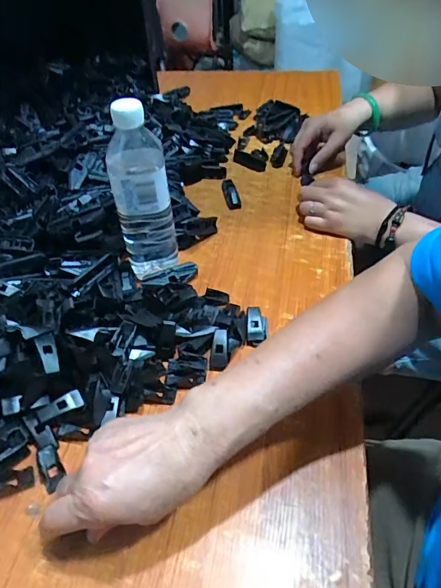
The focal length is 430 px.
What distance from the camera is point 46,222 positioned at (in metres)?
0.546

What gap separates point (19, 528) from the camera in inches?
13.62

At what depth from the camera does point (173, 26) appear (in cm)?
238.6

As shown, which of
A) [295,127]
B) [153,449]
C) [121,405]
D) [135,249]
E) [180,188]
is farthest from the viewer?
[295,127]

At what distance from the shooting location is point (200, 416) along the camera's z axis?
1.006 ft

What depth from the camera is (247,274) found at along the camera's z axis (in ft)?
1.833

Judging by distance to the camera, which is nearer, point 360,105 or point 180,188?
point 180,188

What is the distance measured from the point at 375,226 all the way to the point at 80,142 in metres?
0.446

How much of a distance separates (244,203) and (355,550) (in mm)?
494

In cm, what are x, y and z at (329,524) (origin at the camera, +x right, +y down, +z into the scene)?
(8.4, 17.9, 33.5)

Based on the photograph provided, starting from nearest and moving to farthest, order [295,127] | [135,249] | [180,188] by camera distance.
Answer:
[135,249], [180,188], [295,127]

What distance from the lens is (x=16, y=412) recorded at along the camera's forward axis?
0.394 metres

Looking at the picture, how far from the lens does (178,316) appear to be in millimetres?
493

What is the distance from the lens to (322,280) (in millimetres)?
542

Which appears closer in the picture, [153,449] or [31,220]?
[153,449]

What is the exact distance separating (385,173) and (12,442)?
82.2 cm

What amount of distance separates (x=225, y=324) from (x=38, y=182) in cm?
36.8

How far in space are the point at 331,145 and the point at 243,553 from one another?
0.605 metres

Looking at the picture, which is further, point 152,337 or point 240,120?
point 240,120

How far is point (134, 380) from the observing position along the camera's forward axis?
43.0cm

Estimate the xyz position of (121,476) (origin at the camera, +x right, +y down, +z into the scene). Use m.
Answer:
(-0.066, 0.123, 0.289)

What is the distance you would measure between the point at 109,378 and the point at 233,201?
35.7cm

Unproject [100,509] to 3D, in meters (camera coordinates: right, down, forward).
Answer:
(-0.078, 0.142, 0.283)
